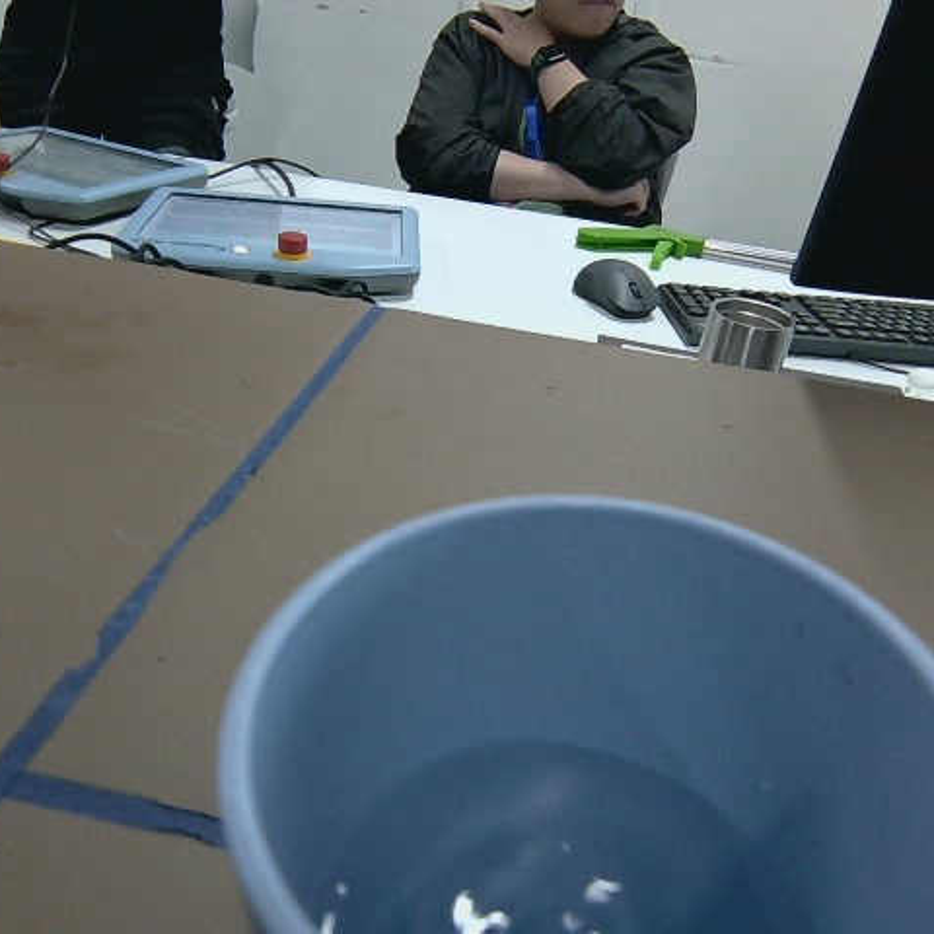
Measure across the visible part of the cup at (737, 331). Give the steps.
Real size ≈ 5.6 cm
Opposite edges: (707, 325), (791, 342)
Size in pixels = √((791 - 707)² + (342 - 325)²) = 86 px
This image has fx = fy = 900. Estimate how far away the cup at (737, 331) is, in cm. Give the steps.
Depth = focal length · real size / size in pixels = 900 · 5.6 / 86 = 58.6 cm
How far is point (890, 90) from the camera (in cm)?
54.5
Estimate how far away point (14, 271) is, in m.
0.577
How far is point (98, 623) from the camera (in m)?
0.312
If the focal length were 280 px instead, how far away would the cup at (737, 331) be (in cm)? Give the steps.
Depth = focal length · real size / size in pixels = 280 · 5.6 / 86 = 18.2 cm
